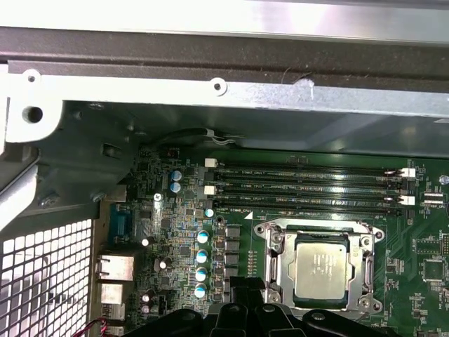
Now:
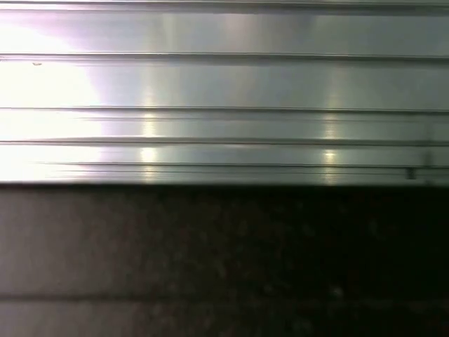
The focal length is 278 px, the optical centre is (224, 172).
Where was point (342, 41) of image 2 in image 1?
[418, 30]
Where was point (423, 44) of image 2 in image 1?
out of view
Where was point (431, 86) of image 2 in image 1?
out of view
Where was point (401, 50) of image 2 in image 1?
out of view
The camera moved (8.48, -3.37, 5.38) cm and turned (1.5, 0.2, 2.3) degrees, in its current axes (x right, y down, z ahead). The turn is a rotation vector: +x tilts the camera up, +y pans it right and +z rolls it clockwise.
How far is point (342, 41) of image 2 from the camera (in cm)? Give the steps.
Match in image 1: (418, 30)
Lens distortion: small
Corrected for the turn = (418, 30) rotated by (-1.5, -0.2, -2.3) degrees = (408, 32)
Disparity in x = 408 - 342 = 66 px
Pixels from centre = 408 - 224 = 184 px
Depth = (focal length · move right - pixels from centre · move ahead) / disparity = (278 · 8.48 - 184 · 5.38) / 66 = (2357.44 - 989.92) / 66 = 1367.52 / 66 = 20.7 cm
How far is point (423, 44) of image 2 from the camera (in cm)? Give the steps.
Match in image 1: out of view, so can't triangulate
Depth by eye ≈ 19.8 cm
